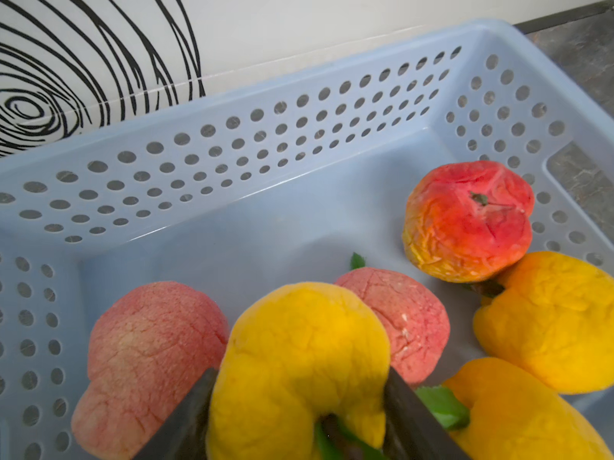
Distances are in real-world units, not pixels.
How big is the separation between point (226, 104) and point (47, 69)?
0.179m

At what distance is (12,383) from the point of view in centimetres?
11.4

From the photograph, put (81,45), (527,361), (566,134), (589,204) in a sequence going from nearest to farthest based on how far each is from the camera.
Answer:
(527,361) < (566,134) < (81,45) < (589,204)

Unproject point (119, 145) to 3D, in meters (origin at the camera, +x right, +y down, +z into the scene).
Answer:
(-0.096, -0.040, 0.127)

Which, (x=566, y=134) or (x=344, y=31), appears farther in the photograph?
(x=344, y=31)

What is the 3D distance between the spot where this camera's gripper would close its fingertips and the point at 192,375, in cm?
5.1

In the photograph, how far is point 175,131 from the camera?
5.33 inches

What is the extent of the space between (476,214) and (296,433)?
0.134 m

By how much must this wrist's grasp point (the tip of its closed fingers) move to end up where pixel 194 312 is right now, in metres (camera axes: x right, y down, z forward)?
(-0.051, -0.013, 0.029)

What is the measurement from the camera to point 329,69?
0.494ft

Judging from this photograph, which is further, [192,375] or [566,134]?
[566,134]

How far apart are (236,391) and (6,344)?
13.4 centimetres

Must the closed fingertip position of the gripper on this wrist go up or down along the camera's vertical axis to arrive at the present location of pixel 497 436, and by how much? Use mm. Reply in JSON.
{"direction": "down", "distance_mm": 25}

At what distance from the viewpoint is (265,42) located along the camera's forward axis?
24.9cm

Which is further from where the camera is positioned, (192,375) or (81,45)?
(81,45)

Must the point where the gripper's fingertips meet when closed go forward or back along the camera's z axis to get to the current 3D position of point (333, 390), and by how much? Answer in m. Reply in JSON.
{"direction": "back", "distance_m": 0.022}

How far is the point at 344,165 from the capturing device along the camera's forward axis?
0.723 feet

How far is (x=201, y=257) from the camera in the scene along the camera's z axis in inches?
7.19

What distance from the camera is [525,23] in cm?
35.6

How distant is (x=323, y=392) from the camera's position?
0.235 feet

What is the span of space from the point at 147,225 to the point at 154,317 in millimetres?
91

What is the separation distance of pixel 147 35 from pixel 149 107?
0.198 ft

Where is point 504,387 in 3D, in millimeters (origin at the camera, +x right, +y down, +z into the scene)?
(87, 65, 116)

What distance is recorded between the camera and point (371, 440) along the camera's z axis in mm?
75

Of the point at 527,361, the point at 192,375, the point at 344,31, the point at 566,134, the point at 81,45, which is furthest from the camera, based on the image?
the point at 344,31

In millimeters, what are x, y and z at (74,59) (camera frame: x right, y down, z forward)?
(-185, -127, 198)

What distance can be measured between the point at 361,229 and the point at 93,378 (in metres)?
0.174
